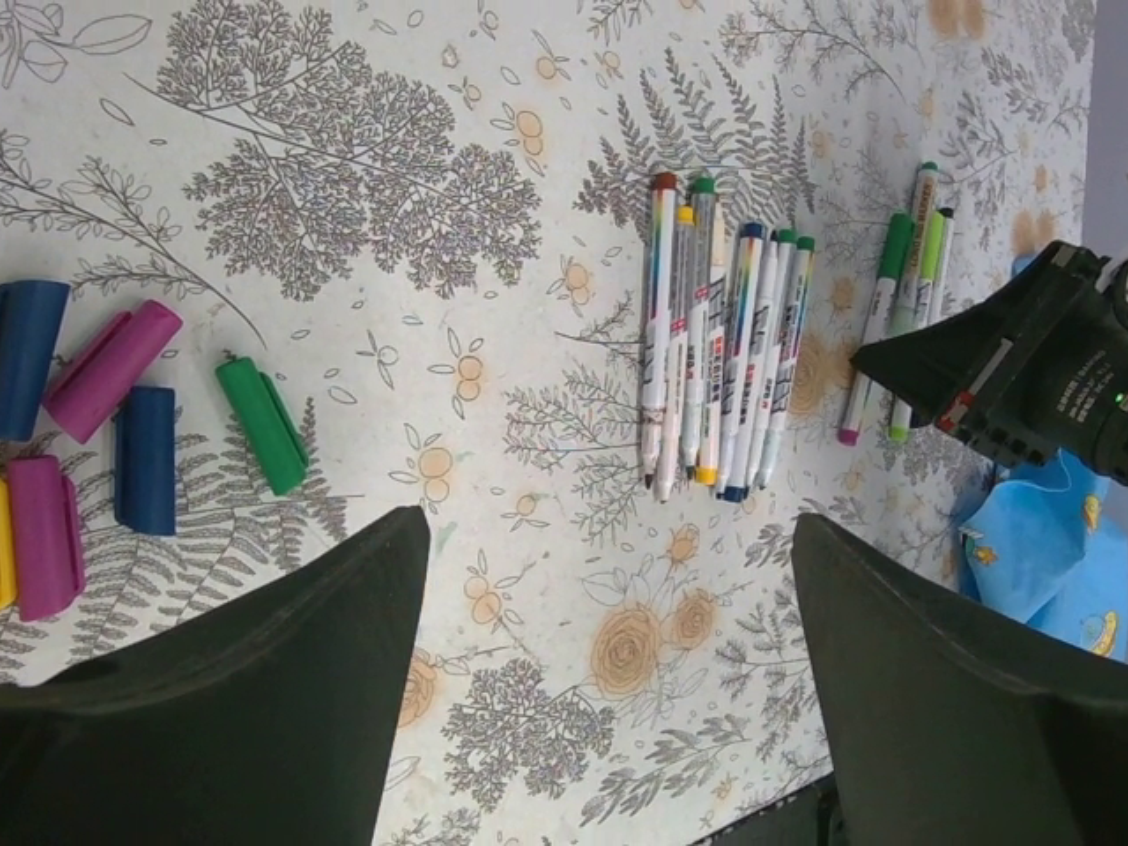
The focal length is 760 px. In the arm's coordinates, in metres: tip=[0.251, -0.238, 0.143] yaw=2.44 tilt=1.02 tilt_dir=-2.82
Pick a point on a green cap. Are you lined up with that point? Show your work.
Green cap: pixel (251, 392)
Where the gripper would land if it went straight down: (354, 467)
Error right in the image ~ -0.034 m
Error up in the image ~ 0.025 m
Image right, in the arm's axes = (cos(yaw), sin(yaw)) = (cos(2.44), sin(2.44)) = (-0.764, 0.645)
Image up, in the arm's axes = (-sin(yaw), cos(yaw)) = (-0.645, -0.764)
Move = error right * image right + error up * image up = -0.034 * (-0.764, 0.645) + 0.025 * (-0.645, -0.764) = (0.010, -0.041) m
New position = tip + move = (0.251, -0.238) + (0.010, -0.041) = (0.261, -0.279) m
Length of the move = sqrt(0.010**2 + (-0.041)**2) = 0.042 m
Lined up (within 0.02 m)? 0.042 >= 0.02, so no
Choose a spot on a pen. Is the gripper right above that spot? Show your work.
Pen: pixel (667, 185)
Where the gripper would land if it went straight down: (354, 467)
Error right in the image ~ 0.131 m
Error up in the image ~ 0.112 m
Image right, in the arm's axes = (cos(yaw), sin(yaw)) = (cos(2.44), sin(2.44)) = (-0.764, 0.645)
Image up, in the arm's axes = (-sin(yaw), cos(yaw)) = (-0.645, -0.764)
Move = error right * image right + error up * image up = 0.131 * (-0.764, 0.645) + 0.112 * (-0.645, -0.764) = (-0.172, -0.001) m
New position = tip + move = (0.251, -0.238) + (-0.172, -0.001) = (0.079, -0.239) m
Length of the move = sqrt((-0.172)**2 + (-0.001)**2) = 0.172 m
Lined up (within 0.02 m)? 0.172 >= 0.02, so no
